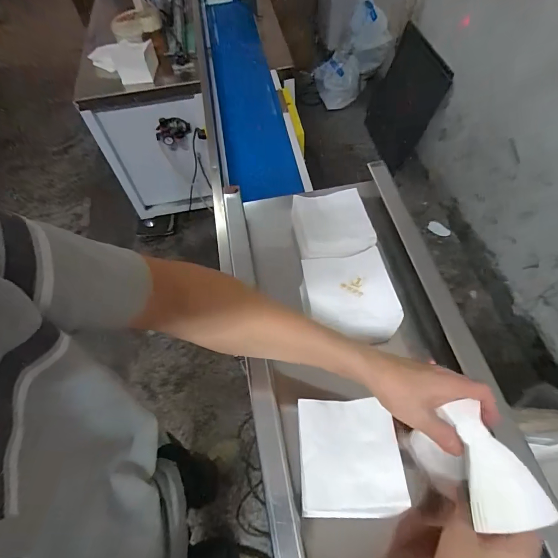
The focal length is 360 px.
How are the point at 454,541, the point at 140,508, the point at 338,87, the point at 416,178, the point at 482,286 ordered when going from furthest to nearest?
1. the point at 338,87
2. the point at 416,178
3. the point at 482,286
4. the point at 140,508
5. the point at 454,541

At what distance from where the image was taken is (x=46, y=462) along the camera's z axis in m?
0.28

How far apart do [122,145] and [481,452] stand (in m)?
1.63

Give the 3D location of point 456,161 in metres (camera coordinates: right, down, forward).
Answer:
(0.840, -0.558, 1.712)

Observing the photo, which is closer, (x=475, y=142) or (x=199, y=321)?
(x=199, y=321)

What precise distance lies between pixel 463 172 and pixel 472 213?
199 mm

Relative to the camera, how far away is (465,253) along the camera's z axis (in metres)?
1.67

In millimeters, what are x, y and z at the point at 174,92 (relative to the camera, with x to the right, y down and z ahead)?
(-392, -701, 1362)

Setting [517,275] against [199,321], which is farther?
[517,275]

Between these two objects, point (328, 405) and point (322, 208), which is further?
point (322, 208)

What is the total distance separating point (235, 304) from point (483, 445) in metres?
0.28

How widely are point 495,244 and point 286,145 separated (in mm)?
974

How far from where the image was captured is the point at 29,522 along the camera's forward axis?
0.25m

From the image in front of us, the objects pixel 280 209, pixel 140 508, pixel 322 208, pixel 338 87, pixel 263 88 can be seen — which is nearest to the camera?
pixel 140 508

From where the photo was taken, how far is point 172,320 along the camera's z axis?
373 millimetres

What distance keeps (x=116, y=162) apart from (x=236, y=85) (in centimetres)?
61.1

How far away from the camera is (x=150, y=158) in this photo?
5.155ft

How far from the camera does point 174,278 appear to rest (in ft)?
1.19

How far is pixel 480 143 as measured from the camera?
1.63m

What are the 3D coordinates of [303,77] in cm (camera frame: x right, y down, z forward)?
(16.0, -132.2, 237.2)

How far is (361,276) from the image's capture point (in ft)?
1.72

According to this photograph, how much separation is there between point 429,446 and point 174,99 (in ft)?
4.66

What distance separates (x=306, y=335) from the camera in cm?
37.9
